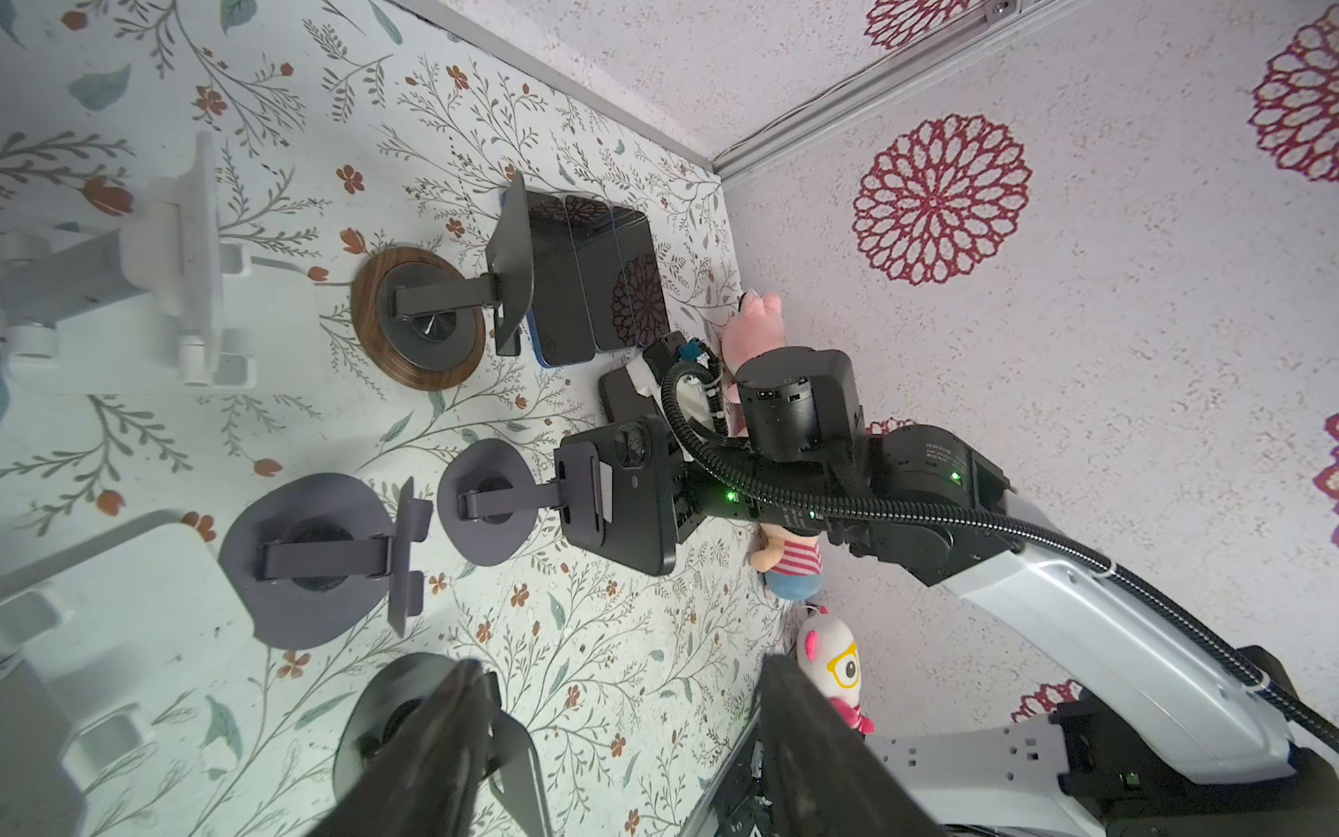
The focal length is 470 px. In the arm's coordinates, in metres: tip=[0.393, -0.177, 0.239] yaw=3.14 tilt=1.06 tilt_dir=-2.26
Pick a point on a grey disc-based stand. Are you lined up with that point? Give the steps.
Grey disc-based stand: at (314, 556)
Going straight down, the gripper lands at: (284, 608)
Error right in the picture ≈ 0.001 m
Error up in the picture ≈ 0.024 m
Picture right, in the arm's axes = (cos(yaw), sin(yaw)) = (cos(3.14), sin(3.14)) = (-1.000, 0.002)
Picture up, in the arm's axes = (-sin(yaw), cos(yaw)) = (-0.002, -1.000)
Move = error right * picture right + error up * picture up = 0.001 * (-1.000, 0.002) + 0.024 * (-0.002, -1.000) = (-0.001, -0.024) m
Target = tip + move = (0.393, -0.177) + (-0.001, -0.024) = (0.392, -0.201) m
Length of the move = sqrt((-0.001)^2 + (-0.024)^2) = 0.024 m
Lined up (within 0.02 m)? 0.024 >= 0.02, so no
